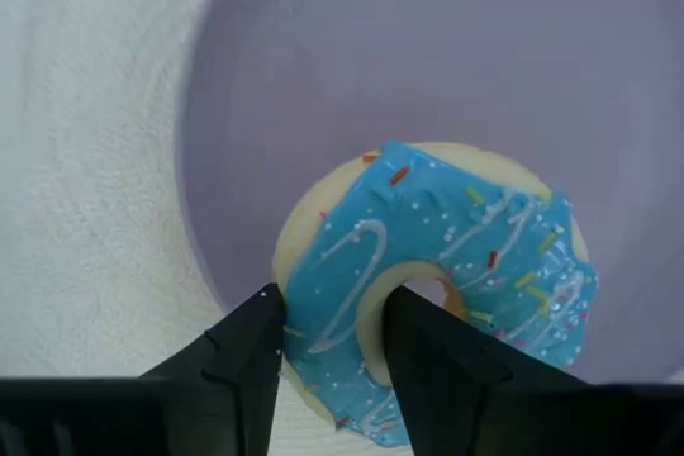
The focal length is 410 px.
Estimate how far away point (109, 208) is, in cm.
15.8
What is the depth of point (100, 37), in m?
0.140
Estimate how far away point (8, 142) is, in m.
0.152
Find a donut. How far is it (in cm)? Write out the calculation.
Location: (431, 210)
Edge pixels: (285, 346), (570, 210)
Size in the image = √((570 - 285)² + (346 - 210)²) = 316 px
True size ≈ 7.0 cm
Distance from the camera = focal length · true size / size in the image = 410 · 7.0 / 316 = 9.1 cm
